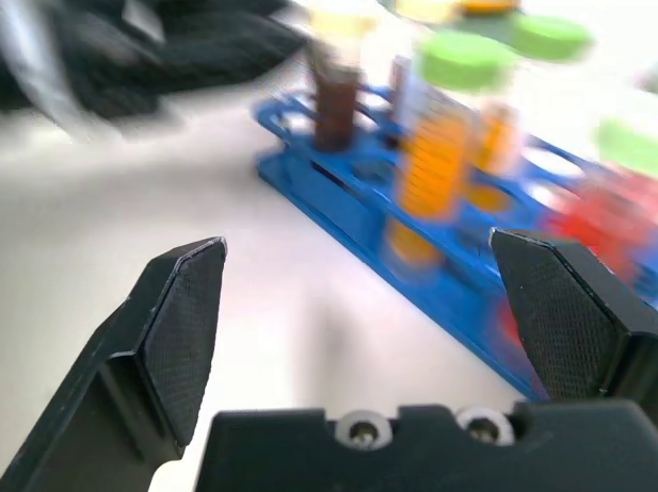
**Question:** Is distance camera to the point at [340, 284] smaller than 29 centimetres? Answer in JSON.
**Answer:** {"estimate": true}

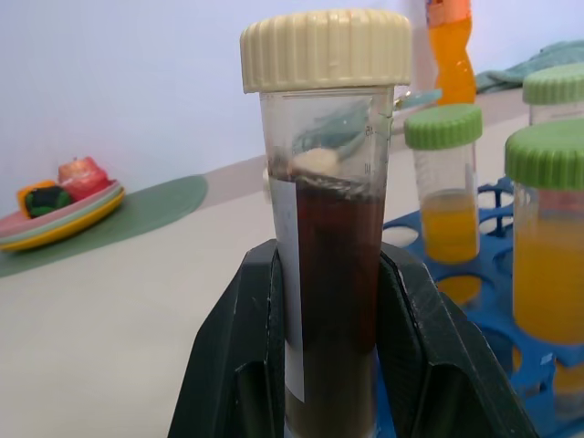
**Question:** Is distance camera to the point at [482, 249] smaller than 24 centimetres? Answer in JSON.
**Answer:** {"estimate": true}

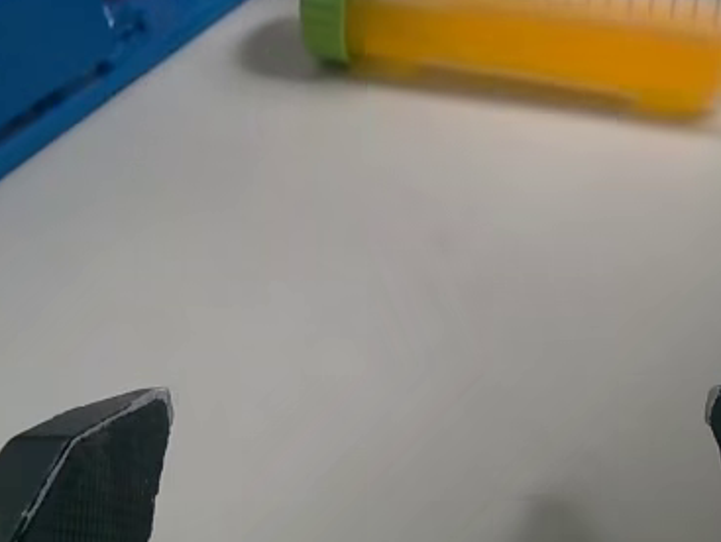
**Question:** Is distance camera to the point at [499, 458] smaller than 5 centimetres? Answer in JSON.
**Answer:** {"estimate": false}

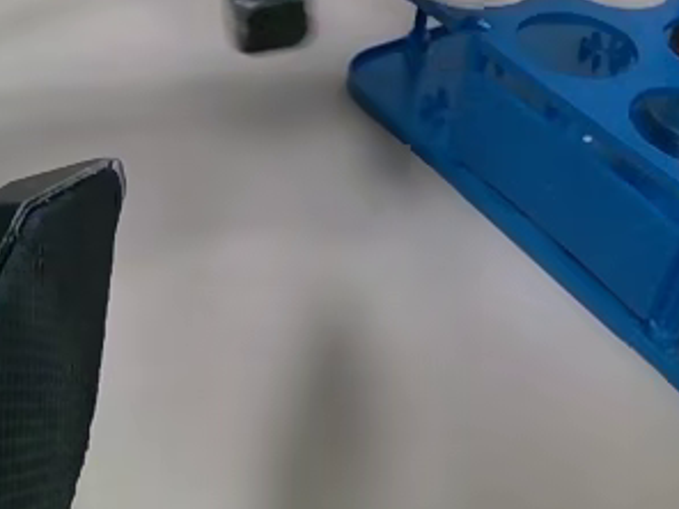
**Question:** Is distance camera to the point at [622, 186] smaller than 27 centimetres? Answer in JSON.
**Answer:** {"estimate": true}

